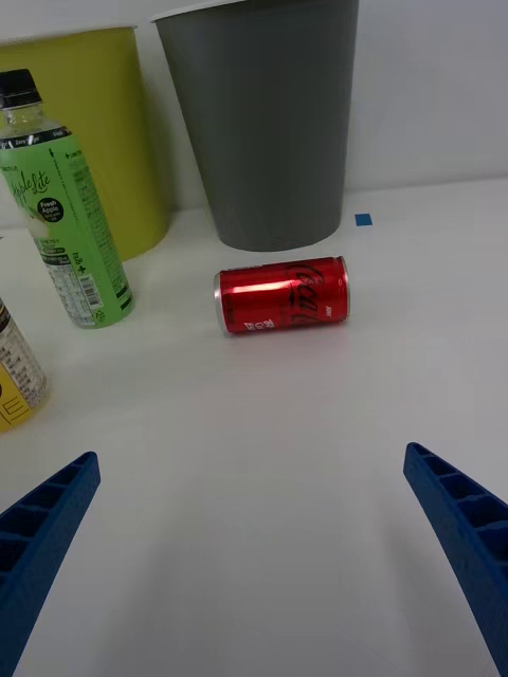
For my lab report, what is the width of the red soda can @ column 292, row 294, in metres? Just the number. 0.051
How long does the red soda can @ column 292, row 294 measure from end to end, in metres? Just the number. 0.103
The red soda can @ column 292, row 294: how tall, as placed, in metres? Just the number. 0.052
